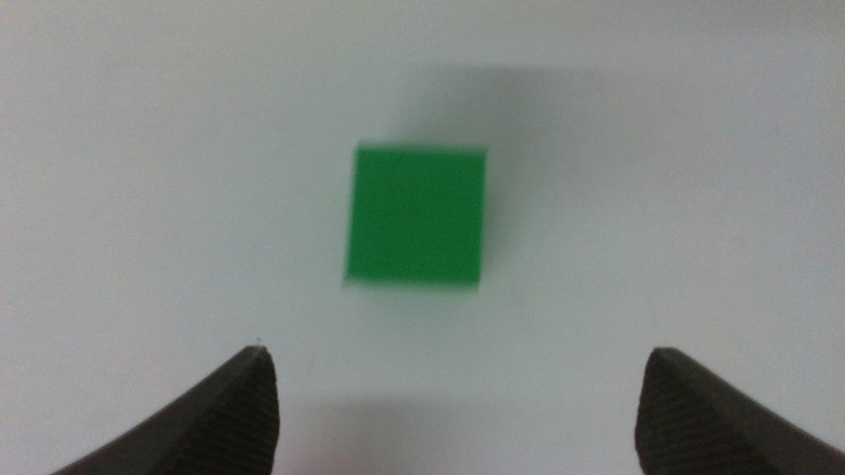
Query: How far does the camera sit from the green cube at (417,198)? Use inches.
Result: 8.3
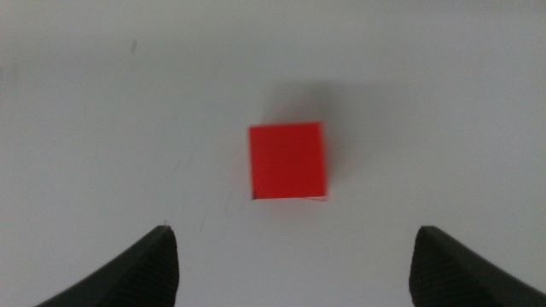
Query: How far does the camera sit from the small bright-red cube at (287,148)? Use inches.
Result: 9.9
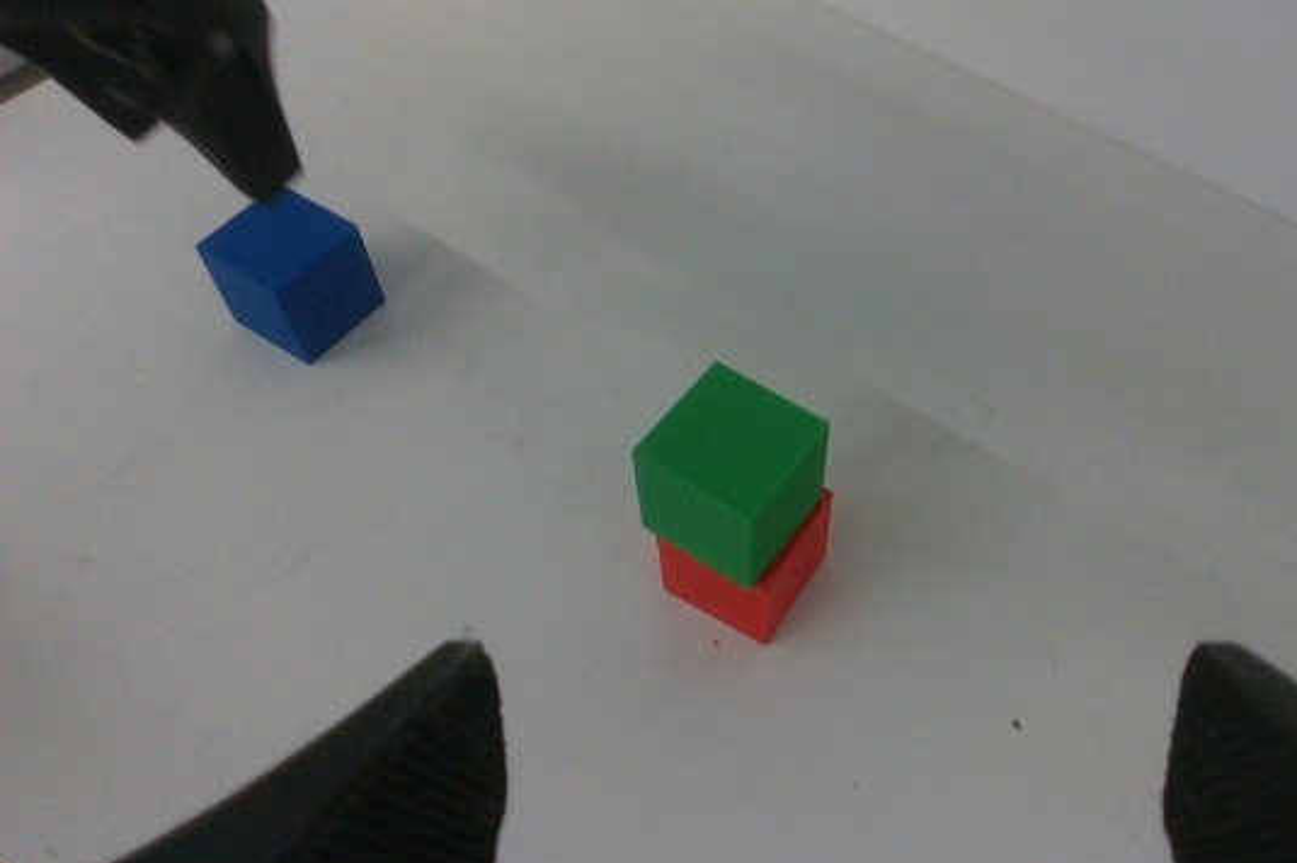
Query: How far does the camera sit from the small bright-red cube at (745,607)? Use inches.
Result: 16.9
